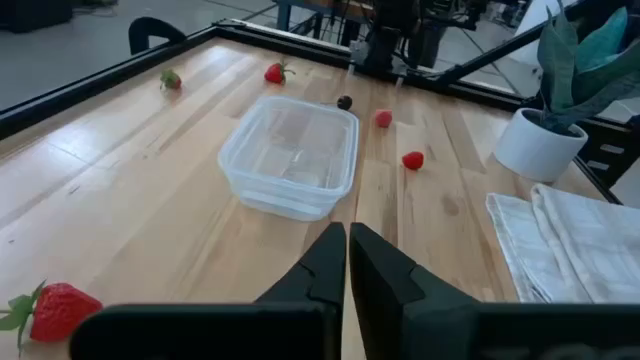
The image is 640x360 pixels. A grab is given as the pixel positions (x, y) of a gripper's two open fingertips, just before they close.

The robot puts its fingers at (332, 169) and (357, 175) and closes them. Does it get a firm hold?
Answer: Yes

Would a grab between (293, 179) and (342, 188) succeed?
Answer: No

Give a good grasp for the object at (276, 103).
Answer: [[324, 161], [367, 170]]

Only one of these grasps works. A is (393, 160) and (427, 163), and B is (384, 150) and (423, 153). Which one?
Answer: A

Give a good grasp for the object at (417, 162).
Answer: [[391, 161], [431, 164]]

